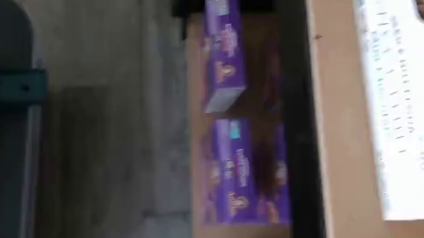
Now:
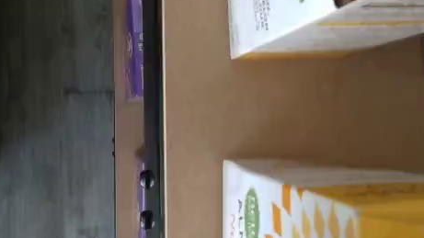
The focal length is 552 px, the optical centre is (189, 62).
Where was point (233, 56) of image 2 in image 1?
[386, 218]
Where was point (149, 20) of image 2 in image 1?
[296, 179]
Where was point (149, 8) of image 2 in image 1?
[296, 169]
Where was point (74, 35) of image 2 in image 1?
[152, 159]
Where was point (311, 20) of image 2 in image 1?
out of view
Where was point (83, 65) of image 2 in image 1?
[160, 188]
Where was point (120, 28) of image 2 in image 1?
[196, 153]
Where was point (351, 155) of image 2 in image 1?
out of view
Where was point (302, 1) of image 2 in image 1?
out of view
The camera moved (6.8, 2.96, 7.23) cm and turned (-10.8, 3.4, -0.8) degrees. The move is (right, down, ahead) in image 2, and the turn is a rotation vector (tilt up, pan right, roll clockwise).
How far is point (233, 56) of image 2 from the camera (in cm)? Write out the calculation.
Match in image 1: (386, 218)
Lens distortion: small
Without the rotation = (386, 218) rotated by (10.8, -3.4, 0.8) degrees = (342, 111)
Disparity in x = 342 - 233 = 109 px
Pixels from centre = 342 - 189 = 153 px
Depth = (focal length * move right - pixels from centre * move ahead) / disparity = (552 * 6.8 - 153 * 7.23) / 109 = (3753.6 - 1106.19) / 109 = 2647.41 / 109 = 24.3 cm
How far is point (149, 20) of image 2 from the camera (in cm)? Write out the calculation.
Match in image 1: (296, 179)
Lens distortion: small
Without the rotation = (296, 179) rotated by (10.8, -3.4, 0.8) degrees = (259, 74)
Disparity in x = 259 - 149 = 110 px
Pixels from centre = 259 - 189 = 70 px
Depth = (focal length * move right - pixels from centre * move ahead) / disparity = (552 * 6.8 - 70 * 7.23) / 110 = (3753.6 - 506.1) / 110 = 3247.5 / 110 = 29.5 cm
